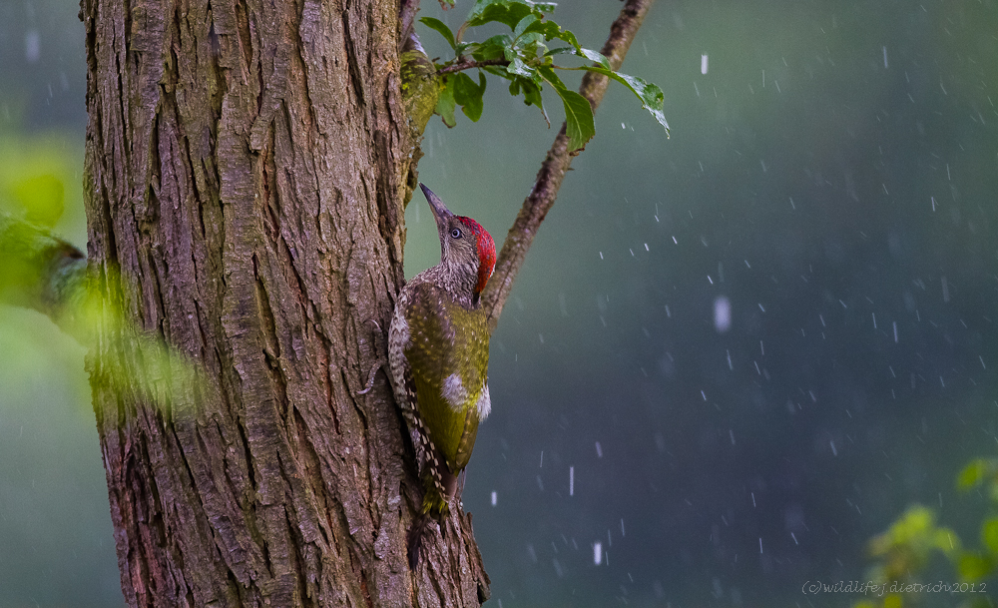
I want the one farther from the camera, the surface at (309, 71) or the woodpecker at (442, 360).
The woodpecker at (442, 360)
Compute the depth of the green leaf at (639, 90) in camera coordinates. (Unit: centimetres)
85.7 centimetres
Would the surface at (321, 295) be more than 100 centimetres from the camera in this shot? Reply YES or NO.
NO
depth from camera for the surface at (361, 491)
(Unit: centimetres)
79.3 centimetres
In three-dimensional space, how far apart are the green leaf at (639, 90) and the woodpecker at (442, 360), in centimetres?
28.5 centimetres
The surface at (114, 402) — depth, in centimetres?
76.8 centimetres
